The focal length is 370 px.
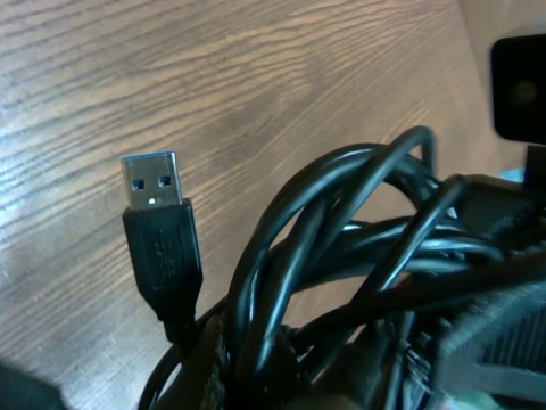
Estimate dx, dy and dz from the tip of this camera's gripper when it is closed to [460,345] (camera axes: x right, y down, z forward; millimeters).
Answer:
(57, 4, 8)

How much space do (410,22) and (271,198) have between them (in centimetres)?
40.3

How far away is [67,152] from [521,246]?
0.713 ft

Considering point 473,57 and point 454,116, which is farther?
point 473,57

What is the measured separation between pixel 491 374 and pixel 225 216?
0.20m

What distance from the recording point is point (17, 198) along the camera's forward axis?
181 millimetres

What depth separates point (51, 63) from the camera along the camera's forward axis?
0.20m

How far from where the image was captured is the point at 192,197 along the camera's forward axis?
0.842 ft

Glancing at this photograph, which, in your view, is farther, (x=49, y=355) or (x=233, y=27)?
(x=233, y=27)

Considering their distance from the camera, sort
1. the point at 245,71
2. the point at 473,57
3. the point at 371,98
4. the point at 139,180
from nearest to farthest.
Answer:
the point at 139,180
the point at 245,71
the point at 371,98
the point at 473,57

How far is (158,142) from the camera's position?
0.24 metres

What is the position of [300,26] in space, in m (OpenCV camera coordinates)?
(0.027, -0.174, 0.362)

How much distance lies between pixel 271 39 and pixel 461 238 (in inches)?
10.60

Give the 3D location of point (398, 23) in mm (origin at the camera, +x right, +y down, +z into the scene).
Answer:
(172, -250, 518)

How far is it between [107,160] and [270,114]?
15.1 centimetres

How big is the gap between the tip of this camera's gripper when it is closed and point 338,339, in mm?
25

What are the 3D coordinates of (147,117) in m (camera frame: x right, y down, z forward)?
(-0.082, -0.057, 0.237)

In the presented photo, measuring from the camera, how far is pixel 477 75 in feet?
2.45

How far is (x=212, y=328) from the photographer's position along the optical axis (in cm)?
8.3

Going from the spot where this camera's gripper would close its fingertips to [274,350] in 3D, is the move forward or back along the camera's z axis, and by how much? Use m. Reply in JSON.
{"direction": "back", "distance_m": 0.018}

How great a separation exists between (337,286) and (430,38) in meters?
0.45

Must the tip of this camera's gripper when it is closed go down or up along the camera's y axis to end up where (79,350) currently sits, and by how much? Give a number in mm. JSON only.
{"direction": "down", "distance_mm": 46}

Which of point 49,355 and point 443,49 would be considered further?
point 443,49

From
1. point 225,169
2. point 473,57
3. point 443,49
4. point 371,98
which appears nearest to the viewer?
point 225,169

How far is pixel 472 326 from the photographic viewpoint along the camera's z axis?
0.340 feet

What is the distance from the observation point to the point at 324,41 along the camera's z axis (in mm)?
388

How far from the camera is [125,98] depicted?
0.23 m
